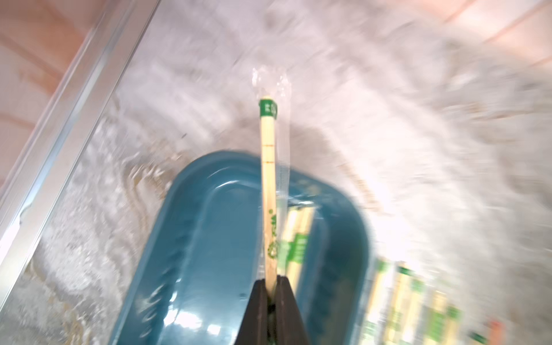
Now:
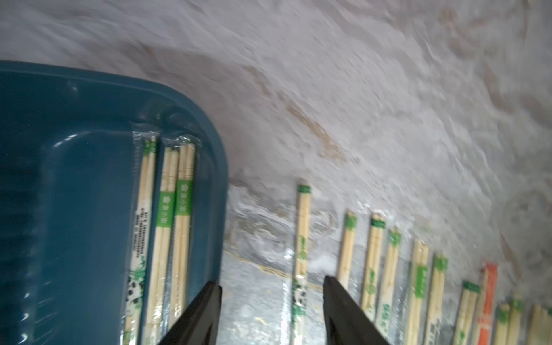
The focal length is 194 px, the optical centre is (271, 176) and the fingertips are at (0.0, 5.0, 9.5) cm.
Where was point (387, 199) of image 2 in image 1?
[413, 251]
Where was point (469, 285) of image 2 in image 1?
[477, 336]
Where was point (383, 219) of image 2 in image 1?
[408, 268]
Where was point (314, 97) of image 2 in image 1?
[362, 159]
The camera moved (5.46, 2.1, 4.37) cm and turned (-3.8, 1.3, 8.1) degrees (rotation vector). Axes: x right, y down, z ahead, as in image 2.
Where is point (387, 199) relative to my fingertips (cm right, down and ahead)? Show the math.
Same point in image 1: (413, 251)
Lens distortion: small
Corrected for the turn = (413, 251) rotated by (3.8, -1.3, -8.1) degrees = (412, 216)
Shift in x = 412 - 387 = 25 px
Pixels from centre = 412 - 271 = 141 px
Depth = (focal length × move right - pixels from centre × move ahead) / shift = (194 × 5.46 - 141 × 4.37) / 25 = (1059.24 - 616.17) / 25 = 443.07 / 25 = 17.7 cm
Right of the camera = (x - centre x) × depth / focal length = (387 - 271) × 17.7 / 194 = 10.6 cm
Down from the camera = (y - centre y) × depth / focal length = (199 - 176) × 17.7 / 194 = 2.1 cm
Offset = (right, down, depth) - fingertips = (10.6, 2.1, 17.7) - (0.0, 5.0, 9.5) = (10.6, -2.9, 8.2) cm
Would closing now pinch that exact spot? no
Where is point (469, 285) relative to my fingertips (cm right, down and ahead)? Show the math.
Same point in image 1: (477, 336)
Lens distortion: small
Corrected for the turn = (477, 336) rotated by (3.8, -1.3, -8.1) degrees = (477, 285)
Shift in x = 477 - 469 = 8 px, too small to triangulate
Depth ≈ 18.0 cm
Right of the camera ≈ 18.6 cm
Down from the camera ≈ 9.5 cm
Offset = (right, down, depth) - fingertips = (18.6, 9.5, 18.0) - (0.0, 5.0, 9.5) = (18.6, 4.5, 8.5) cm
Would closing now pinch that exact spot? no
